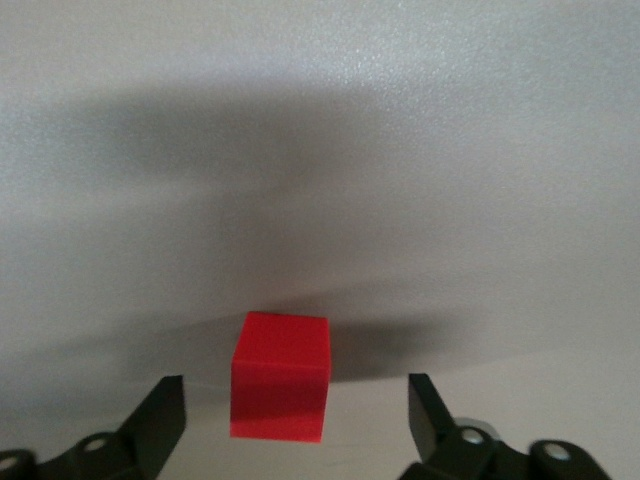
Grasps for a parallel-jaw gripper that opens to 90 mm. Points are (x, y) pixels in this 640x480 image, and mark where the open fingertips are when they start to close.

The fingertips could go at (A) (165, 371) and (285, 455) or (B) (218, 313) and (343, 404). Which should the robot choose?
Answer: B

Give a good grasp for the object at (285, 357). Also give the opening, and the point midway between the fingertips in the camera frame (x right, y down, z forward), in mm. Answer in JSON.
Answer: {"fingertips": [[214, 358], [352, 363]], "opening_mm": 58, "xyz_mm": [-16, 50, 163]}

